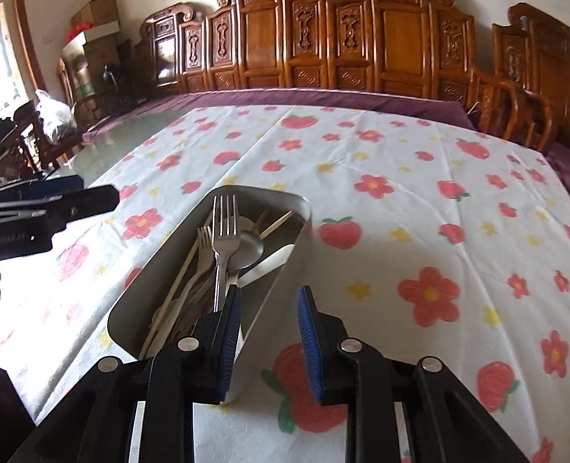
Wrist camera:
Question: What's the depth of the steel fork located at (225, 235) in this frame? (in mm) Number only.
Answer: 252

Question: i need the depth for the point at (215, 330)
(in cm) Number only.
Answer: 8.5

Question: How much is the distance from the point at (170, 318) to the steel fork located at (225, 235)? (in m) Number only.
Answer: 0.095

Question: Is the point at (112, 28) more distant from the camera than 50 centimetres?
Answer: Yes.

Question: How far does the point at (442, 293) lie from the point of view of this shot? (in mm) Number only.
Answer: 230

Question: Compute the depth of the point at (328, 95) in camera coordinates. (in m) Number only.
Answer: 1.027

